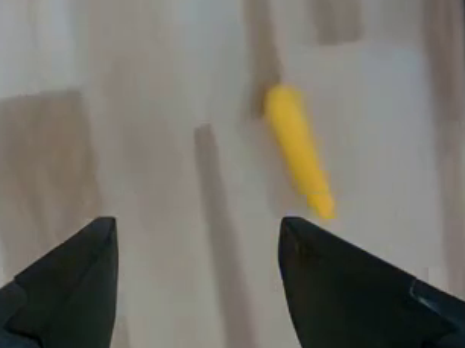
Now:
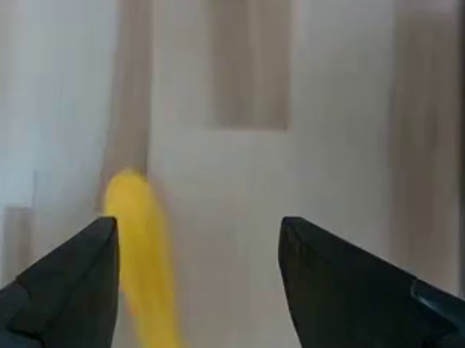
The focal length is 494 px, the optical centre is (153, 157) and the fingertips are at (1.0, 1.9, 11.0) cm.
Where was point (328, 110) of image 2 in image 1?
[386, 22]
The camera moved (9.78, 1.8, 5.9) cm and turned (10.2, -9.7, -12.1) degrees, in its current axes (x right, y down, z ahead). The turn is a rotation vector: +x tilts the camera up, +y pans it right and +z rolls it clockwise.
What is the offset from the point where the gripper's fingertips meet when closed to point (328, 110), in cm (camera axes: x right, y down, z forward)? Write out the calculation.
Match in image 1: (386, 22)
Lens distortion: small
Corrected for the turn = (386, 22) rotated by (-10.2, 9.7, 12.1) degrees = (507, 168)
Parallax in x = 507 - 328 = 179 px
Pixels from centre = 507 - 153 = 354 px
Depth = (focal length * move right - pixels from centre * move ahead) / parallax = (494 * 9.78 - 354 * 5.9) / 179 = (4831.32 - 2088.6) / 179 = 2742.72 / 179 = 15.3 cm
Right of the camera = (x - centre x) * depth / focal length = (328 - 153) * 15.3 / 494 = 5.4 cm
Down from the camera = (y - centre y) * depth / focal length = (110 - 157) * 15.3 / 494 = -1.5 cm
From the fingertips = (right, down, depth) - fingertips = (5.4, -1.5, 15.3) - (1.0, 1.9, 11.0) = (4.4, -3.4, 4.3) cm
Between the fingers? no
